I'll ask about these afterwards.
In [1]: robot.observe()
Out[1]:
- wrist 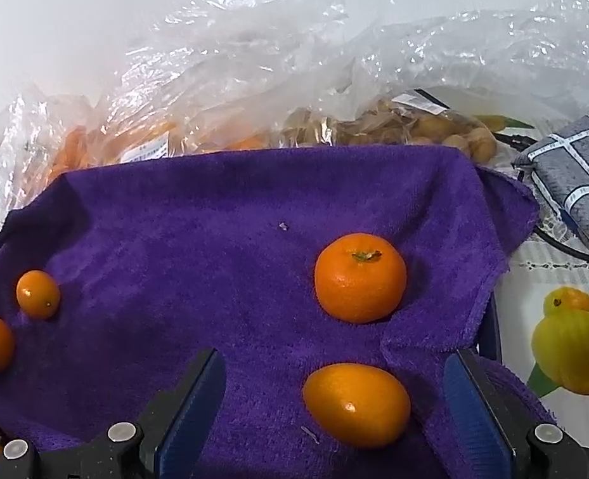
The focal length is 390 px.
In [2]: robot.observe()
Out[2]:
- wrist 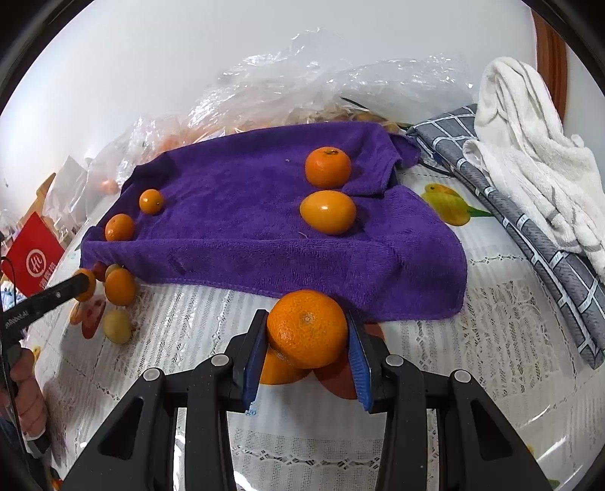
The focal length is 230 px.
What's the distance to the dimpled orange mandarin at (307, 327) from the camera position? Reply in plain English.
The dimpled orange mandarin at (307, 327) appears at a camera distance of 9.8 cm.
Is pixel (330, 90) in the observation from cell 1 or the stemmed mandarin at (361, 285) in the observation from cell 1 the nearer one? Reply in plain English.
The nearer to the camera, of pixel (330, 90) in the observation from cell 1 and the stemmed mandarin at (361, 285) in the observation from cell 1, is the stemmed mandarin at (361, 285) in the observation from cell 1.
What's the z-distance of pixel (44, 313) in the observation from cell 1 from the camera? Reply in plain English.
Pixel (44, 313) in the observation from cell 1 has a depth from the camera of 21.4 cm.
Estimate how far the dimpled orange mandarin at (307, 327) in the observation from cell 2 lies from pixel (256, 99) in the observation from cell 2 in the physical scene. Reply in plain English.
distance from pixel (256, 99) in the observation from cell 2 to the dimpled orange mandarin at (307, 327) in the observation from cell 2 is roughly 33.7 cm
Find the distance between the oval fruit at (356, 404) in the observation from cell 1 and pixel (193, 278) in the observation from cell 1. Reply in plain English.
A straight line from the oval fruit at (356, 404) in the observation from cell 1 to pixel (193, 278) in the observation from cell 1 would be 13.2 cm long.
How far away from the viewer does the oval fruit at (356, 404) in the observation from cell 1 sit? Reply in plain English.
The z-distance from the camera to the oval fruit at (356, 404) in the observation from cell 1 is 12.6 cm.
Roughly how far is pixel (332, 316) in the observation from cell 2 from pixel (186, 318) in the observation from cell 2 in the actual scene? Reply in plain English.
distance from pixel (332, 316) in the observation from cell 2 to pixel (186, 318) in the observation from cell 2 is roughly 10.6 cm
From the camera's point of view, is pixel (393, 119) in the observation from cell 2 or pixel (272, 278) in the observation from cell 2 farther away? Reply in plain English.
Comparing pixel (393, 119) in the observation from cell 2 and pixel (272, 278) in the observation from cell 2, the more distant object is pixel (393, 119) in the observation from cell 2.
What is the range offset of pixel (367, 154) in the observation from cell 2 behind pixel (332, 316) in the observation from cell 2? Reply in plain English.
From the viewpoint, pixel (367, 154) in the observation from cell 2 is farther than pixel (332, 316) in the observation from cell 2 by approximately 12.1 cm.
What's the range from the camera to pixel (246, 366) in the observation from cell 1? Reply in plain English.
The estimated depth of pixel (246, 366) in the observation from cell 1 from the camera is 17.4 cm.
